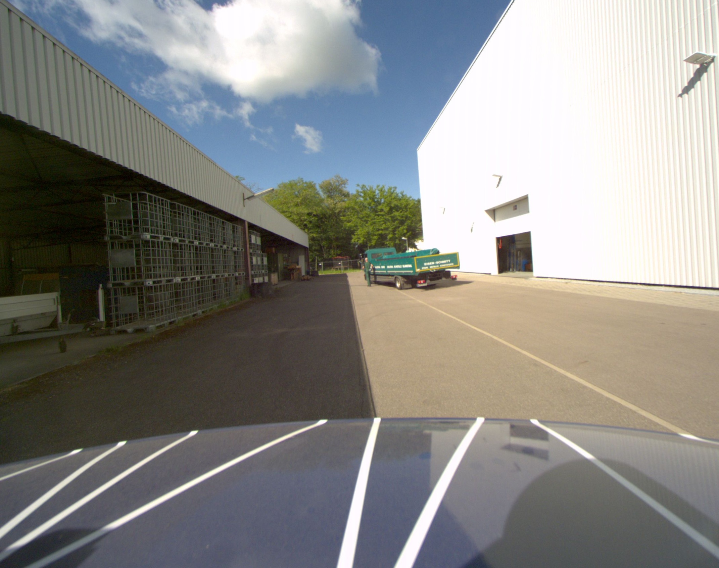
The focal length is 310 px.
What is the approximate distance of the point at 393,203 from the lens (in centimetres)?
5114

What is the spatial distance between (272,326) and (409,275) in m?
8.18

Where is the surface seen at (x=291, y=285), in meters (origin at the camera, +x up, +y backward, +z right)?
(-0.08, -24.97, -5.35)

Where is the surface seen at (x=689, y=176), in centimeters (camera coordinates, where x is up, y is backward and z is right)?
(292, -763, 903)

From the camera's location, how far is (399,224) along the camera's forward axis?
53.5 metres

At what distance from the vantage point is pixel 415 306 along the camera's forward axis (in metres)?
11.2

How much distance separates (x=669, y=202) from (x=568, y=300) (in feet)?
12.9

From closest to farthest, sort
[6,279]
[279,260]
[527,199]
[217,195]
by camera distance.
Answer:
[217,195] → [527,199] → [6,279] → [279,260]

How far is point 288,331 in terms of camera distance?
26.6 feet

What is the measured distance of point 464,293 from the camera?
1323 cm

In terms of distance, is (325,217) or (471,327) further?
(325,217)

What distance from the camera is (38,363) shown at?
6295 mm

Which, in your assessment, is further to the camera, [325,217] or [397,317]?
[325,217]

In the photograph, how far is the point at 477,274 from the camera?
2188 centimetres

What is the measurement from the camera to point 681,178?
7.85 meters

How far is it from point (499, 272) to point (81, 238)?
1137 inches

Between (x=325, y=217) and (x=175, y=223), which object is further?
(x=325, y=217)

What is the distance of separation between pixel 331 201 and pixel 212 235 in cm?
4729

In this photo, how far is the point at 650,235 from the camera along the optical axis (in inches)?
350

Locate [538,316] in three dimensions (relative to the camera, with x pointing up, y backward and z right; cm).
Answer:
(-82, -766, 464)

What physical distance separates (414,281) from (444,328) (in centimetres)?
941

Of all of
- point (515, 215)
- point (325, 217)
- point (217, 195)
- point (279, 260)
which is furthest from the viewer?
point (325, 217)

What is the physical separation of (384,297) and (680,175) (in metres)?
10.7
